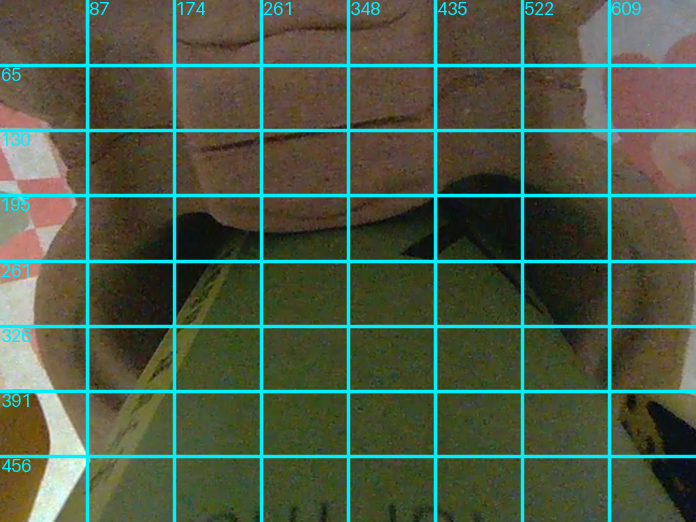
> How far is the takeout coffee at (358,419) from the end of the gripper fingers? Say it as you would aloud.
four centimetres
